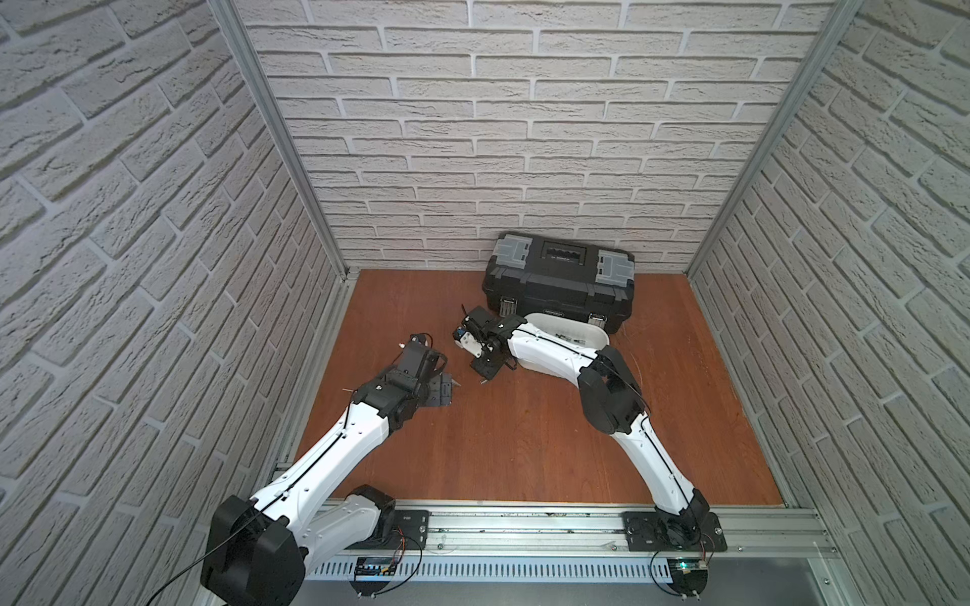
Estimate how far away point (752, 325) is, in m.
0.972
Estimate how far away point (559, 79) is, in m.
0.809
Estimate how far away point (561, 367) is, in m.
0.641
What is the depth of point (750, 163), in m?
0.942
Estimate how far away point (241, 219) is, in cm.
77.3
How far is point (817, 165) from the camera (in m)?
0.772
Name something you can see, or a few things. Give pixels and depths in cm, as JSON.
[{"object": "black plastic toolbox", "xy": [526, 274], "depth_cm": 97.8}, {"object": "aluminium front rail", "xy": [334, 528], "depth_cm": 53.8}]
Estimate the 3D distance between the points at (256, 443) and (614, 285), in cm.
94.4
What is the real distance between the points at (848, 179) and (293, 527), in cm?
106.7
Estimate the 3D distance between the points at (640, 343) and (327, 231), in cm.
99.4
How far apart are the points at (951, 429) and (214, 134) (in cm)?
132.4
